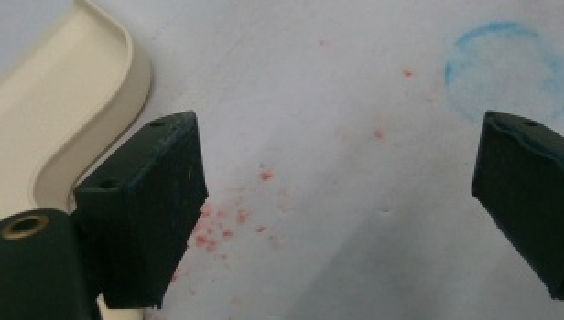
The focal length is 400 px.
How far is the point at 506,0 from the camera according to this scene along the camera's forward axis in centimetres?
15.5

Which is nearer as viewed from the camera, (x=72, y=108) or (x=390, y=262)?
(x=390, y=262)

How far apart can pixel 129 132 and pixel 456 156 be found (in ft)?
0.464

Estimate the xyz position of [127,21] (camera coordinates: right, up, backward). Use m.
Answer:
(-0.084, 0.077, -0.228)

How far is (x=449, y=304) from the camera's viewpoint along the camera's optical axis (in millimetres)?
117

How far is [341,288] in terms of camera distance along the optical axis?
0.130 meters

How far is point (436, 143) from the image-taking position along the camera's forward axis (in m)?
0.140

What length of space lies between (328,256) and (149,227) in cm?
7.3

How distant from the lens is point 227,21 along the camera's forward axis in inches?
7.96

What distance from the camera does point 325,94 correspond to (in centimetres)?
16.5

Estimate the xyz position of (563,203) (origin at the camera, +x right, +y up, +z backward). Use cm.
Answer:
(5.5, -0.9, -7.2)

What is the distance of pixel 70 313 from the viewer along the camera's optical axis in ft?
0.182

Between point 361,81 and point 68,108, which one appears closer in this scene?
point 361,81

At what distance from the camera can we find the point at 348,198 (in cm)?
14.2

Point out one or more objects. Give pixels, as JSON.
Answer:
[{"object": "faint blue ring", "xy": [511, 75]}]

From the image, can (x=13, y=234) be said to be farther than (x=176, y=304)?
No

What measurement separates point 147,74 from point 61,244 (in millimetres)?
137

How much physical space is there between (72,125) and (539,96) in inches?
8.01
